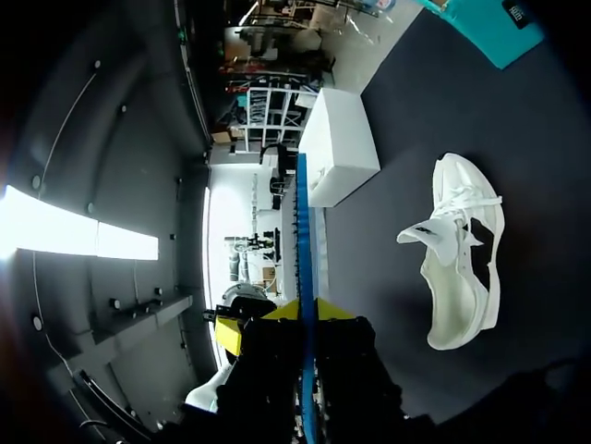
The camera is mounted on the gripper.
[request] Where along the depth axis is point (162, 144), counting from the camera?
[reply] 2.96 metres
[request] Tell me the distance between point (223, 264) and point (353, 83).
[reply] 4.55 metres
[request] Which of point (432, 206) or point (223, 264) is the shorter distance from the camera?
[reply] point (432, 206)
